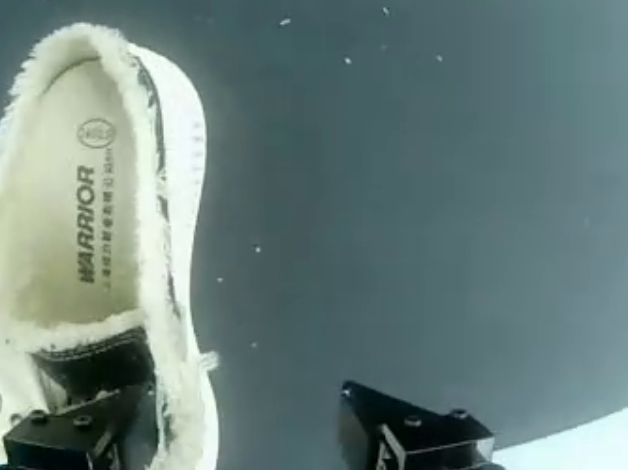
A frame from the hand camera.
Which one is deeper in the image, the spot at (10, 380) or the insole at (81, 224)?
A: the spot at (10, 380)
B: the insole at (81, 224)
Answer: B: the insole at (81, 224)
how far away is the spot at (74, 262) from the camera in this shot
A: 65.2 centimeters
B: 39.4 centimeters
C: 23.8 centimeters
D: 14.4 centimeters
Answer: D: 14.4 centimeters
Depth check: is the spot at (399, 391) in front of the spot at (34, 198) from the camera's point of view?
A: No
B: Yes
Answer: A: No
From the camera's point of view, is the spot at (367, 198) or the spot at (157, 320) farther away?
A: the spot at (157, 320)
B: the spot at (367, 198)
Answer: B: the spot at (367, 198)
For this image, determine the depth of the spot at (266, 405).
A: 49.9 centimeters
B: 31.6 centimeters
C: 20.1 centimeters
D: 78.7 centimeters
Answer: C: 20.1 centimeters
